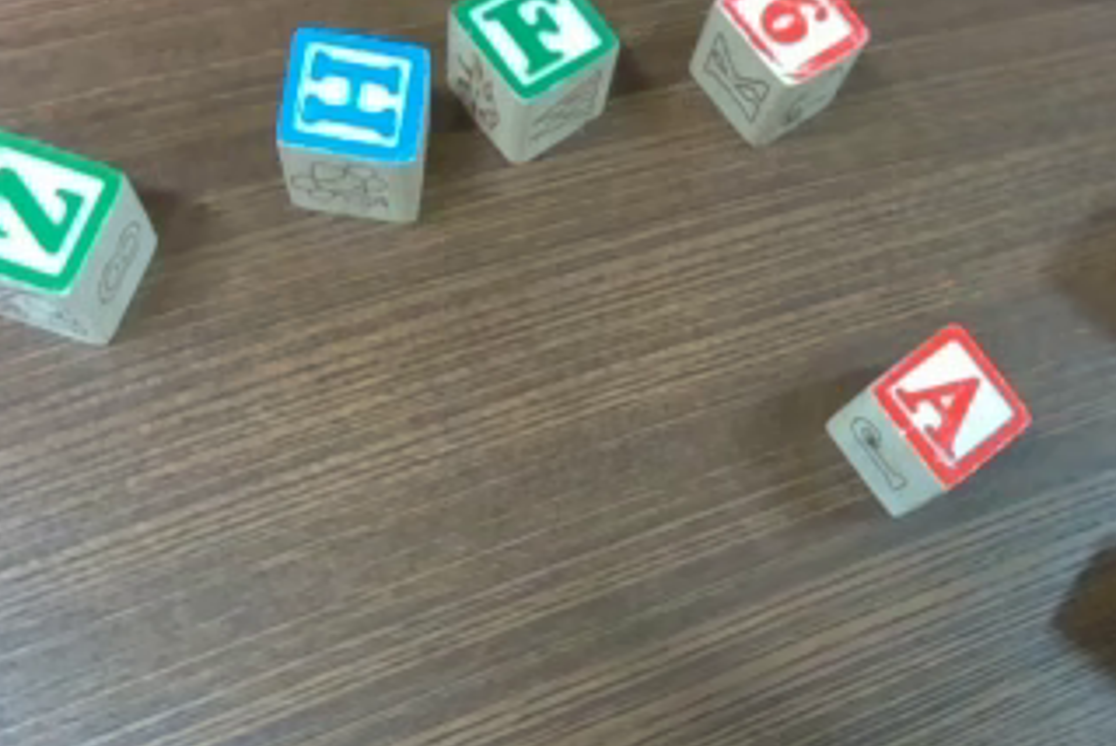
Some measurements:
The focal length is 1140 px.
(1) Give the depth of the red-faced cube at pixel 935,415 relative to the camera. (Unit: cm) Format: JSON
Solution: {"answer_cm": 25.5}
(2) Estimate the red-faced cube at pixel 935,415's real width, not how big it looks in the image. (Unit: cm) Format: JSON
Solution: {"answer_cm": 4.0}
